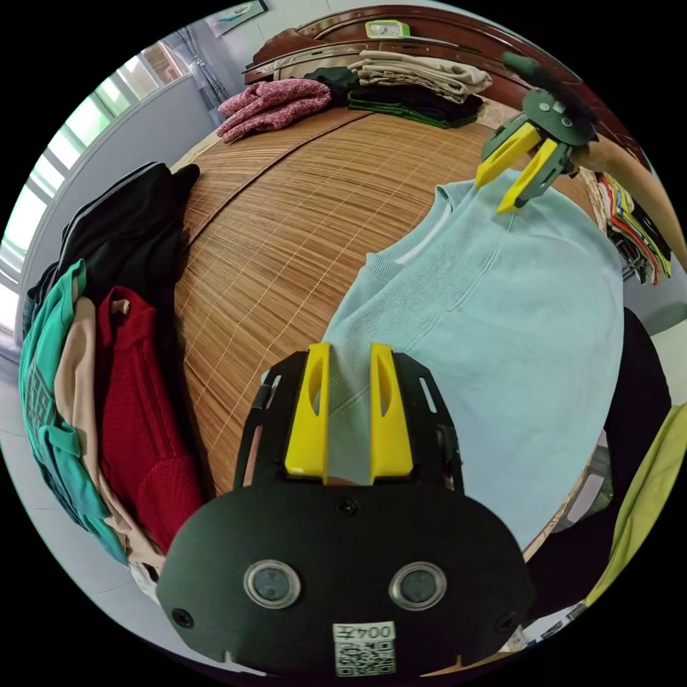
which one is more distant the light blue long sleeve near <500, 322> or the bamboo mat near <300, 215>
It's the bamboo mat.
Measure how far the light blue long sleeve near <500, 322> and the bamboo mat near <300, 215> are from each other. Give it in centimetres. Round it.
Roughly 31 centimetres in a straight line.
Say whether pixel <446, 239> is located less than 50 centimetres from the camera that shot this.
Yep.
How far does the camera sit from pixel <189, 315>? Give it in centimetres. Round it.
It's roughly 26 centimetres from the lens.
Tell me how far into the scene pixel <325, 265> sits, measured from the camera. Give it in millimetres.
243 millimetres from the camera.
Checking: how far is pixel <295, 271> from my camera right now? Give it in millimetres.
Somewhere near 247 millimetres.
